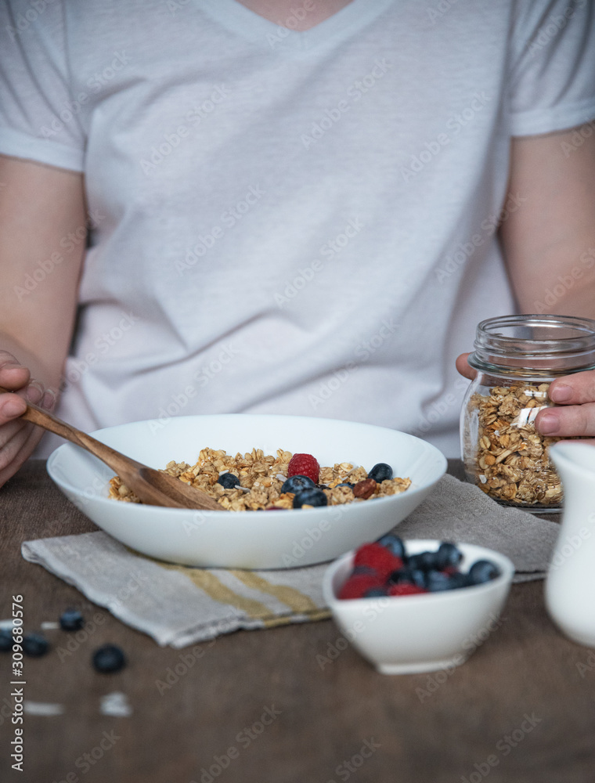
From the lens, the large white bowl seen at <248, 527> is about six hundred seventy-two millimetres away.
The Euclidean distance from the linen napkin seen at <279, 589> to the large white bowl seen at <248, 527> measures forty-four millimetres.
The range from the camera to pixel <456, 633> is five hundred ninety-six millimetres.
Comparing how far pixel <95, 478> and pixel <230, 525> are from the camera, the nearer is pixel <230, 525>.
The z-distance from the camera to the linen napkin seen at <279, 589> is six hundred eighty-seven millimetres.
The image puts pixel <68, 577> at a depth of seven hundred three millimetres.
